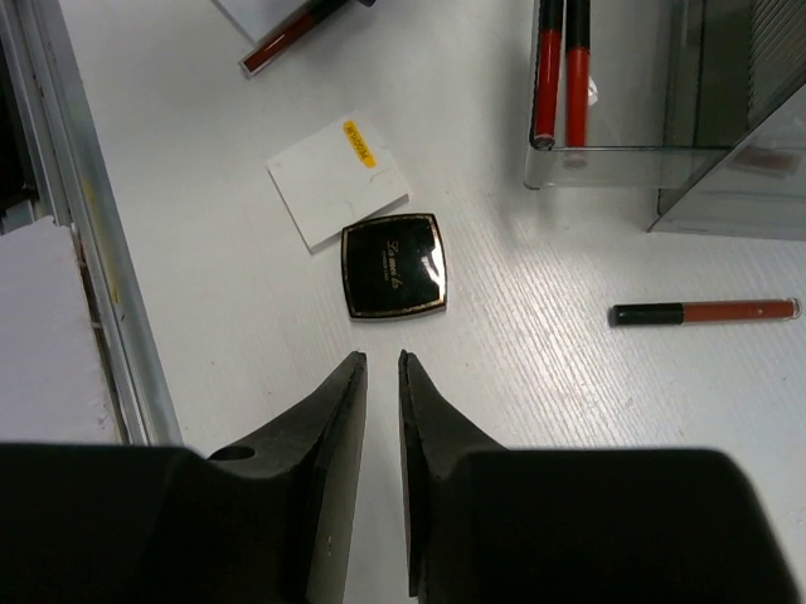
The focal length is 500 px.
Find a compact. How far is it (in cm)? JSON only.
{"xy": [393, 257], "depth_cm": 31.5}
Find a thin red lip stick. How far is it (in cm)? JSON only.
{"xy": [547, 118], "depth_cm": 23.2}
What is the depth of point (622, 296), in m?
0.31
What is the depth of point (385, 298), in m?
0.31
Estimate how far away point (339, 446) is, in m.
0.09
